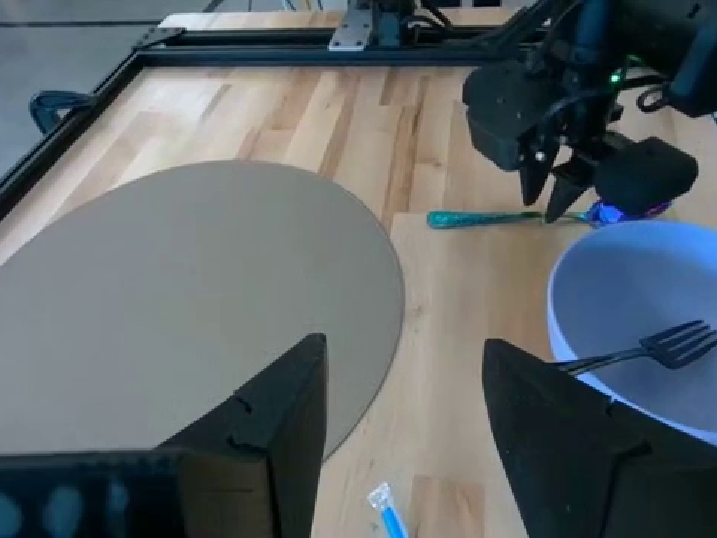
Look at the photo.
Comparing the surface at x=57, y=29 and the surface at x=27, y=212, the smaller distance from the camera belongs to the surface at x=27, y=212.
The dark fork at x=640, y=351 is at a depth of 312 millimeters.
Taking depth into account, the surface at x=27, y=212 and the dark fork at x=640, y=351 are 576 millimeters apart.
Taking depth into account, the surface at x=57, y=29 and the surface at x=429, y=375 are 3617 millimeters apart.
